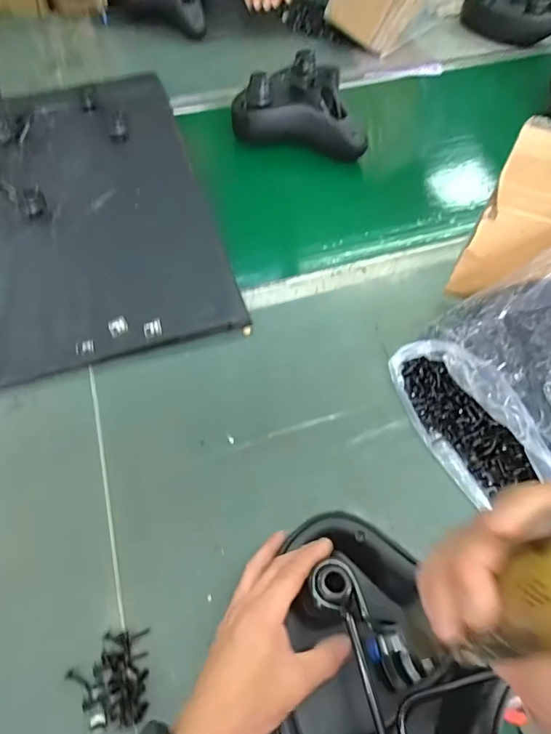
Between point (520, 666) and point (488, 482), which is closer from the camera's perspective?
point (520, 666)

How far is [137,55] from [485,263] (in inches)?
37.53

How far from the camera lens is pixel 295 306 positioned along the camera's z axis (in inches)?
24.98

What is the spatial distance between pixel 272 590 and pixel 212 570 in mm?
131

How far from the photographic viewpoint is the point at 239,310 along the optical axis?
2.002ft

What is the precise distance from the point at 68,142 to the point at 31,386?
1.636 ft

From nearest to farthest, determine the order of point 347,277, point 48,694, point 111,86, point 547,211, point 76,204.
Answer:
1. point 48,694
2. point 547,211
3. point 347,277
4. point 76,204
5. point 111,86

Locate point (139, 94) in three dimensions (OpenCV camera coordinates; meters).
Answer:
(-0.265, -0.529, 0.875)

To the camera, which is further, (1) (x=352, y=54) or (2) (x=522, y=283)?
(1) (x=352, y=54)

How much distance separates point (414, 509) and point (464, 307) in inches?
10.76

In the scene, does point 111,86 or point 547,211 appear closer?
point 547,211

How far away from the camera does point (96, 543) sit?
0.474 metres

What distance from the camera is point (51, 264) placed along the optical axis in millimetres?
647

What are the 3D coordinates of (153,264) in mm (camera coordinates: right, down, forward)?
(-174, -145, 638)

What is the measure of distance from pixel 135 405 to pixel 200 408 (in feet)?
0.254

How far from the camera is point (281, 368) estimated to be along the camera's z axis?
0.578 meters

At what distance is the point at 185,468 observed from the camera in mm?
506

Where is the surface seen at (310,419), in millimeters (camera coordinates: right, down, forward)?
(42, 63, 541)

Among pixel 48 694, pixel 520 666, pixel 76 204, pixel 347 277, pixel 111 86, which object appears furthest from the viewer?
pixel 111 86

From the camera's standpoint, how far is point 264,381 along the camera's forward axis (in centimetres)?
56.9

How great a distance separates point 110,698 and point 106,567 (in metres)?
0.111

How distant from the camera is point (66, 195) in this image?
2.451 feet

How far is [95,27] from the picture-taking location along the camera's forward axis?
3.540ft
